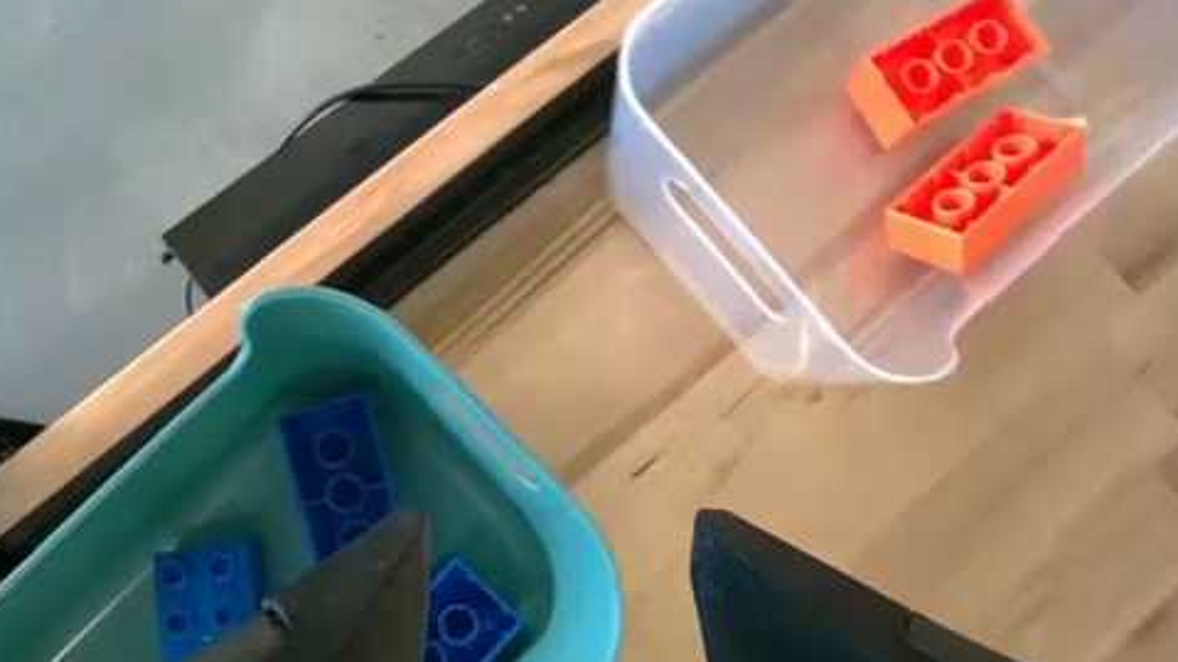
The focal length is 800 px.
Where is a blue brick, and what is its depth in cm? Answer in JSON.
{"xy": [205, 574], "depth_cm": 26.9}
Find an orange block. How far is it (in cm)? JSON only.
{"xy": [1007, 171], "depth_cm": 28.9}
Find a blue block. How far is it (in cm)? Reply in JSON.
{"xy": [330, 431], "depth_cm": 27.7}
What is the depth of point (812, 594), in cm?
8.0
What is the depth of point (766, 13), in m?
0.316
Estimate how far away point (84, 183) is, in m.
1.159
